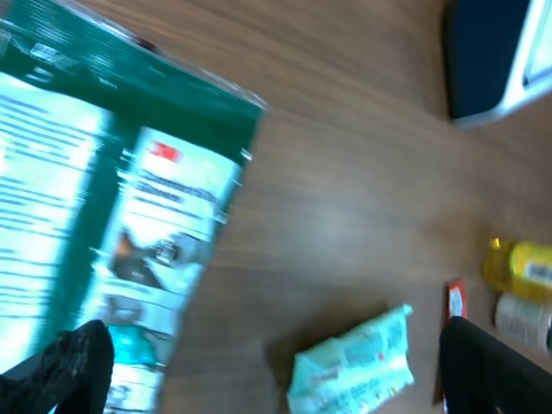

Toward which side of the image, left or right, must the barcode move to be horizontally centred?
left
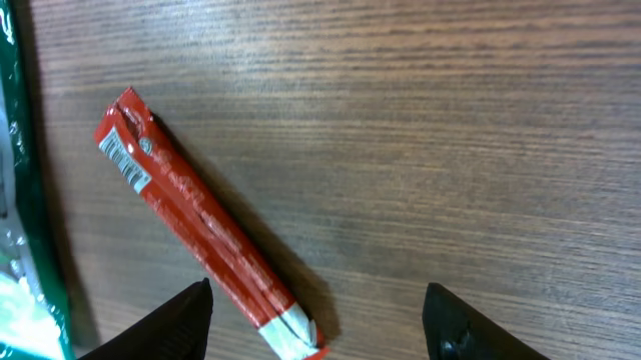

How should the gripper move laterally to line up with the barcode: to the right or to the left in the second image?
left
